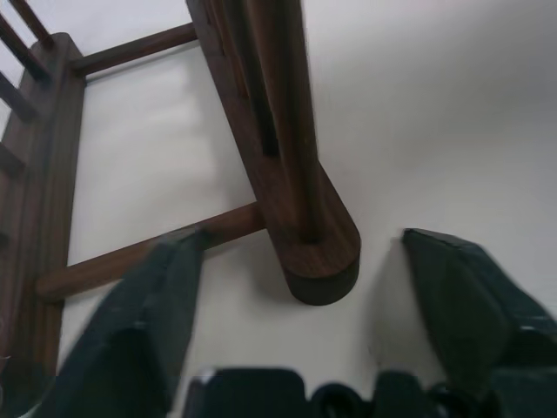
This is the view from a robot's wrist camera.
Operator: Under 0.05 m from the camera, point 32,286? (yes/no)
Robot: no
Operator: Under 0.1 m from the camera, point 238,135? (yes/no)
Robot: no
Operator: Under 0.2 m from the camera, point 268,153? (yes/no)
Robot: yes
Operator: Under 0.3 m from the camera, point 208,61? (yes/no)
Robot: yes
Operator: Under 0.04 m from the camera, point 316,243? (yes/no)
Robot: no
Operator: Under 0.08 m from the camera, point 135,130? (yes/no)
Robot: no
